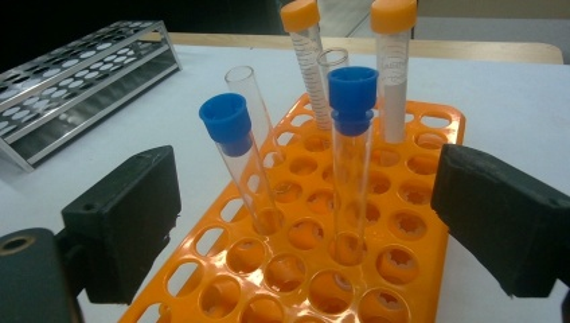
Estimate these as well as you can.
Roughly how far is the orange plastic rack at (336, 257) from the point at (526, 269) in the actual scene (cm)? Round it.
8 cm.
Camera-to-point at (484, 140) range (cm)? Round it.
24 cm.
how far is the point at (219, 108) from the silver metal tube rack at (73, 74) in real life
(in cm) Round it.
36 cm.
